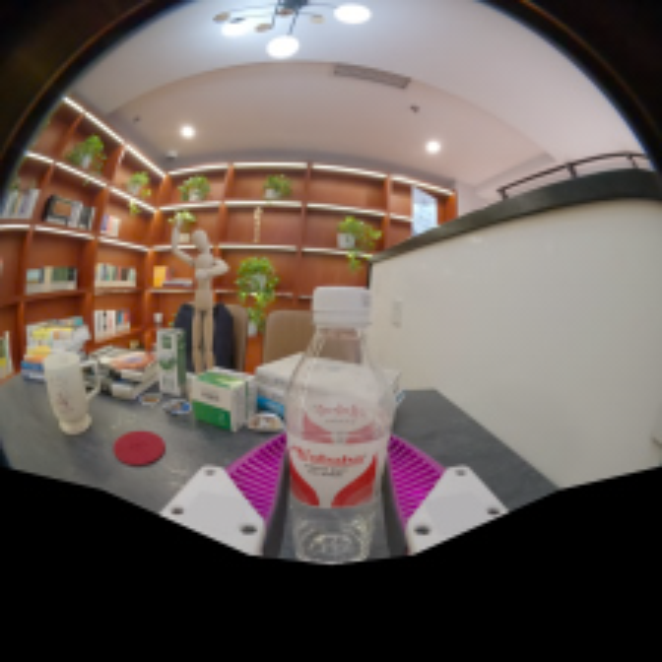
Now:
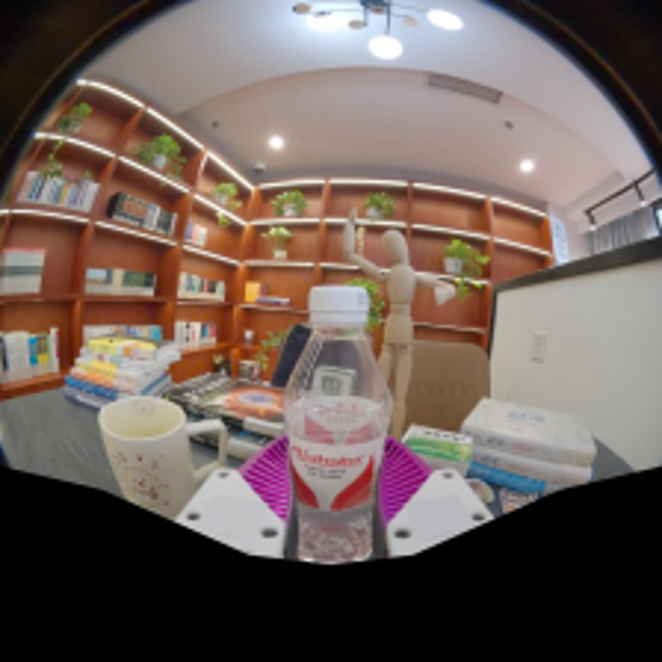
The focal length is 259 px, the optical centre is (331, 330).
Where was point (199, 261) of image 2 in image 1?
[113, 251]
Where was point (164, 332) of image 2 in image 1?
[84, 322]
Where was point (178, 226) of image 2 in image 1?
[96, 219]
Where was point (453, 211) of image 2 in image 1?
[352, 190]
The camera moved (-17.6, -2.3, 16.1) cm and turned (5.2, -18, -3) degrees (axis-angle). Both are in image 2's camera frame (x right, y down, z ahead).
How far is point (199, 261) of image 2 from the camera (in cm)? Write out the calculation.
Same point in image 1: (113, 251)
Lens distortion: too large to triangulate
Depth by eye: about 203.9 cm
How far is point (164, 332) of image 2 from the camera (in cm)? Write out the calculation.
Same point in image 1: (84, 322)
Lens distortion: too large to triangulate
Depth by eye: about 162.3 cm
